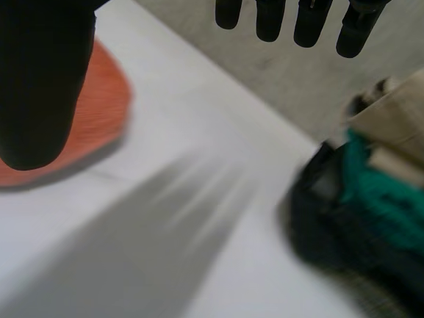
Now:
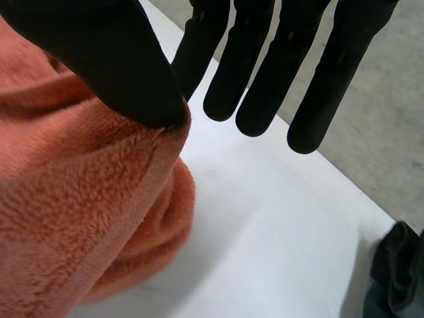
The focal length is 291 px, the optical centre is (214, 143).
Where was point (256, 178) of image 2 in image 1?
[204, 115]
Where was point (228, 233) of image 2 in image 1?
[178, 149]
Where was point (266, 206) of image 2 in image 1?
[212, 135]
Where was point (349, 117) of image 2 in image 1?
[289, 69]
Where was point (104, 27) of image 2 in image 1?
on the gripper
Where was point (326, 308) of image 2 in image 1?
[262, 205]
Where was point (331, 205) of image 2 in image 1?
[274, 141]
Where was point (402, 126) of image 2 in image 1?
[333, 74]
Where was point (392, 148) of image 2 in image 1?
[326, 95]
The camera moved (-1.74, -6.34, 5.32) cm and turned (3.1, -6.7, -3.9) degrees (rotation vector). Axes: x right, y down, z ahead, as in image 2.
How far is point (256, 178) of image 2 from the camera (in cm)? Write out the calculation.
Same point in image 1: (204, 115)
Lens distortion: small
Without the rotation = (204, 115) rotated by (-3.1, 6.7, 3.9) degrees = (239, 131)
Parallax in y = 131 - 178 = -47 px
Pixels from centre = 131 - 143 = -12 px
Depth = (focal length · move down - pixels from centre · move ahead) / parallax = (291 · (-6.34) - (-12) · 5.32) / (-47) = (-1844.94 - (-63.84)) / (-47) = -1781.1 / (-47) = 37.9 cm
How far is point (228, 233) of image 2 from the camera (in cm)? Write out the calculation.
Same point in image 1: (178, 149)
Lens distortion: small
Without the rotation = (178, 149) rotated by (-3.1, 6.7, 3.9) degrees = (211, 163)
Parallax in y = 163 - 233 = -70 px
Pixels from centre = 163 - 143 = 20 px
Depth = (focal length · move down - pixels from centre · move ahead) / parallax = (291 · (-6.34) - 20 · 5.32) / (-70) = (-1844.94 - 106.4) / (-70) = -1951.34 / (-70) = 27.9 cm
